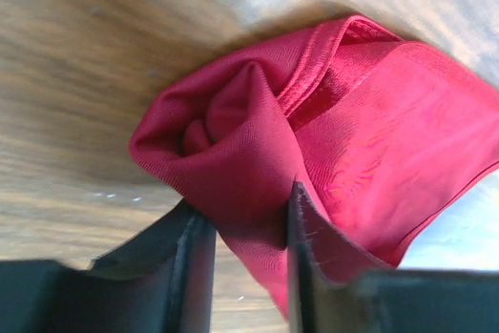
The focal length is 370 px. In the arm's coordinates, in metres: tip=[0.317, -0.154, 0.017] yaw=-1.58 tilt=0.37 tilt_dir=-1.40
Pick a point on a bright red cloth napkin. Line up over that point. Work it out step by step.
Bright red cloth napkin: at (353, 111)
Going straight down, the gripper lands at: (252, 187)
Error right in the image ≈ 0.044 m
Error up in the image ≈ 0.023 m
Image right, in the arm's axes = (cos(yaw), sin(yaw)) = (cos(-1.58), sin(-1.58)) = (-0.009, -1.000)
Image up, in the arm's axes = (-sin(yaw), cos(yaw)) = (1.000, -0.009)
Move = error right × image right + error up × image up = 0.044 × (-0.009, -1.000) + 0.023 × (1.000, -0.009) = (0.023, -0.044) m
Target = tip + move = (0.317, -0.154) + (0.023, -0.044) = (0.340, -0.198) m
Length of the move = √(0.023² + (-0.044)²) = 0.050 m
Lined up already (within 0.02 m)? 0.050 ≥ 0.02, so no
